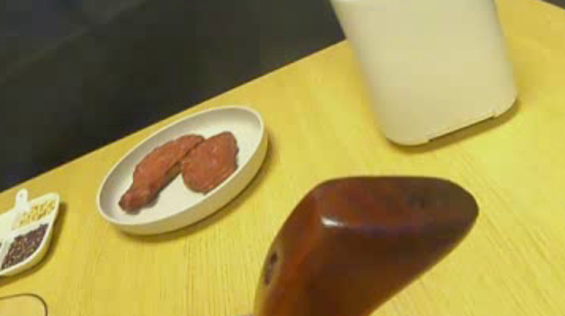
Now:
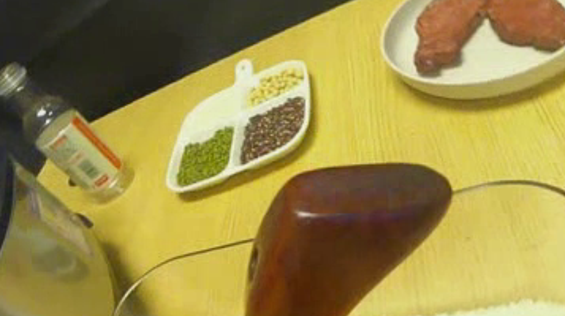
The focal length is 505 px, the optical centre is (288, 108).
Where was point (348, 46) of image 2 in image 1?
[93, 183]
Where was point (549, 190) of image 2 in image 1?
[172, 311]
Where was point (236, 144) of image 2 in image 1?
[1, 256]
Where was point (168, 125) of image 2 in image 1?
out of view
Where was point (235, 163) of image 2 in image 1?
out of view
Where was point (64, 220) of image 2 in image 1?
out of view
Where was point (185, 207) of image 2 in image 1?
out of view
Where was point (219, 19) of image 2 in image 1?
[17, 148]
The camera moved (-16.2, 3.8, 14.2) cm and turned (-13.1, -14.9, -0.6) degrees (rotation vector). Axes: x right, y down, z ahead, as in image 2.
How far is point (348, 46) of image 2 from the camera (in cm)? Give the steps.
Same point in image 1: (93, 183)
Lens distortion: too large to triangulate
Estimated depth ≈ 57.0 cm
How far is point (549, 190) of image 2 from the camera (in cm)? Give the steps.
Same point in image 1: (172, 311)
Lens distortion: too large to triangulate
Estimated depth ≈ 27.7 cm
